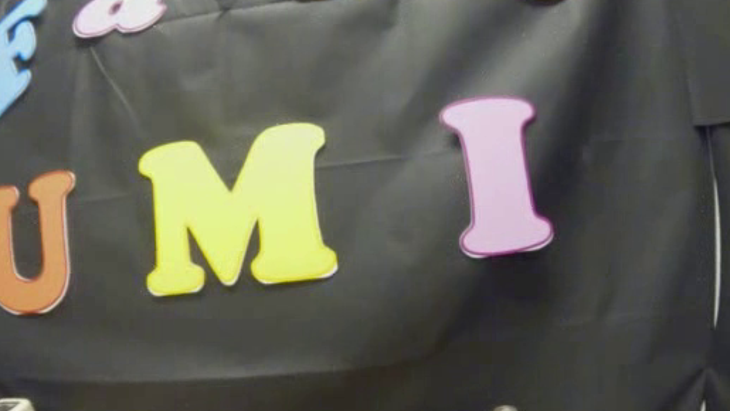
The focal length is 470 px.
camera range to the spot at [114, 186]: 76.0 cm
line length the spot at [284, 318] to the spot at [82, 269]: 41.7 cm
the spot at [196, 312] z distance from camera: 73.4 cm
